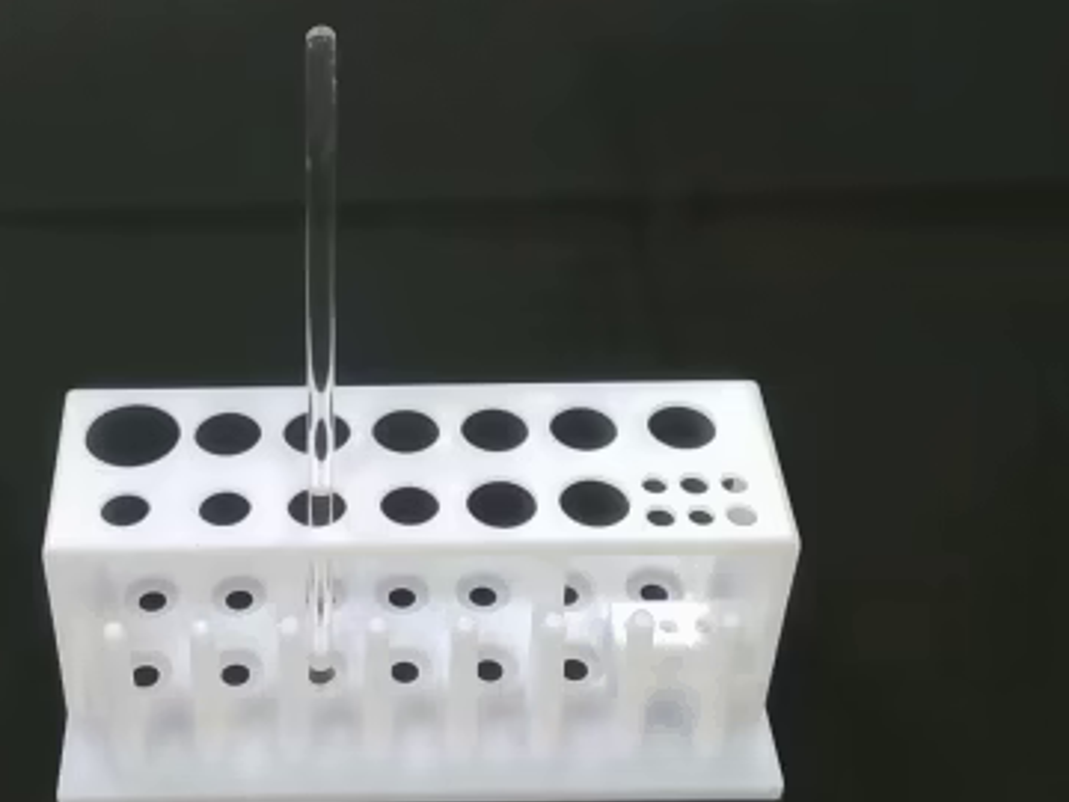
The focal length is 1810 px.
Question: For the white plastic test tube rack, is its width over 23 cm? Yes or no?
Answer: no

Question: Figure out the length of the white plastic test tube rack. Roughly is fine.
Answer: close to 23 cm

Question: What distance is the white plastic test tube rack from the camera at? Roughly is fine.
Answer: That's 55 cm.

